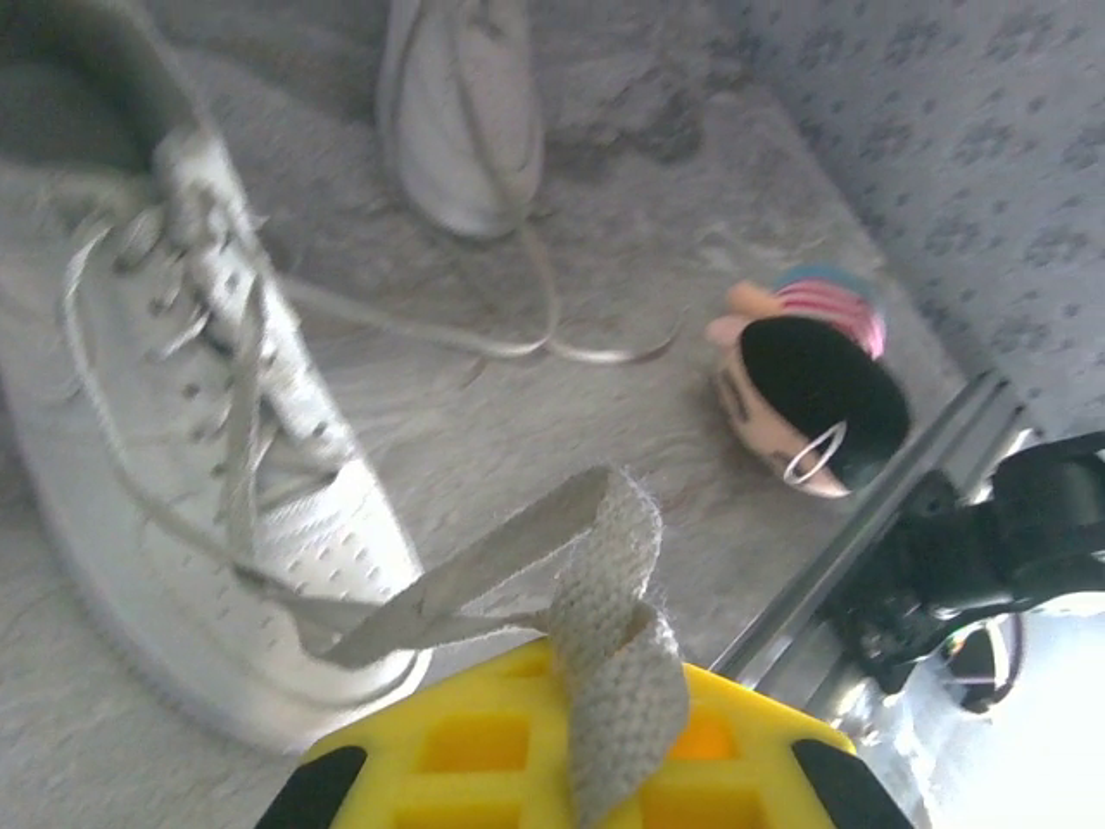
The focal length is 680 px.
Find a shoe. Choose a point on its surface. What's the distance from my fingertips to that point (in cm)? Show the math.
Where the fingertips would meet: at (570, 670), depth ≈ 9.3 cm
Shoe: at (209, 491), depth ≈ 20.4 cm
Forward = object depth - fingertip depth = 20.4 - 9.3 = 11.1 cm
Right of the fingertips ≈ -10.8 cm
Down from the fingertips ≈ -1.2 cm
Straight-line distance = √(forward² + right² + down²) = √(11.1² + (-10.8)² + (-1.2)²) = 15.5 cm
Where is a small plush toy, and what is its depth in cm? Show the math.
Position in the image: (812, 401)
Edge pixels: (726, 406), (881, 365)
Span in pixels = √((881 - 726)² + (406 - 365)²) = 160 px
Actual span ≈ 8.8 cm
Distance from the camera = focal length × actual span / span in pixels = 680 × 8.8 / 160 = 37.4 cm
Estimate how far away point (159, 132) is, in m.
0.218
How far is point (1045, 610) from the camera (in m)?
0.388
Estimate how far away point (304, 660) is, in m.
0.214
